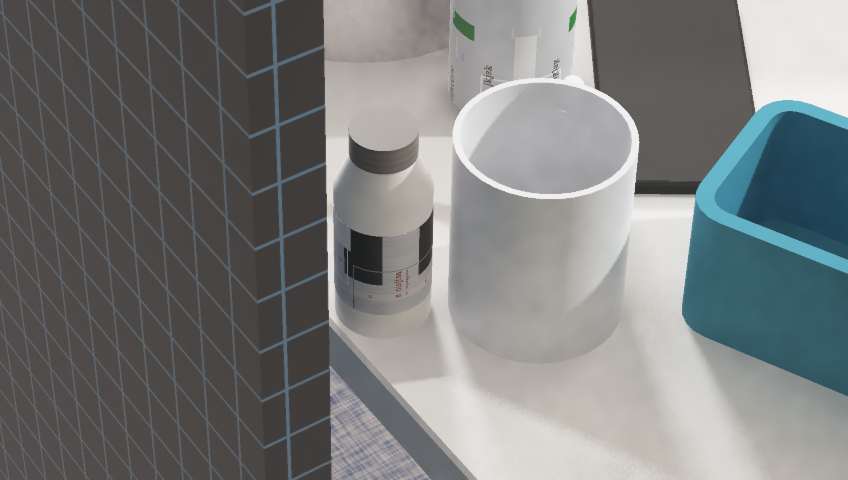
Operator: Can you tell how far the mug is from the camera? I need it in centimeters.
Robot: 99.6
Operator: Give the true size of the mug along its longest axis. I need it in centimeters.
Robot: 12.5
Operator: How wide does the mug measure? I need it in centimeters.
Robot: 7.8
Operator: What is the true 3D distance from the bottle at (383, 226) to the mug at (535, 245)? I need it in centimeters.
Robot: 6.6
